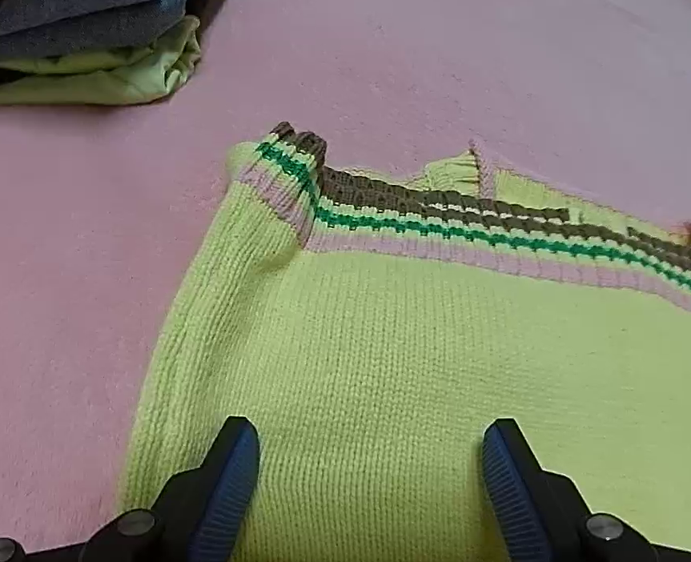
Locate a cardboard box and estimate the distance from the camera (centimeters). I don't see any cardboard box in this image.
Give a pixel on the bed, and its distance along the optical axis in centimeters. (x=447, y=44), 25.4 centimetres
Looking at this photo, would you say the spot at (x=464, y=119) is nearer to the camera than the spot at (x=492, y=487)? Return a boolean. False
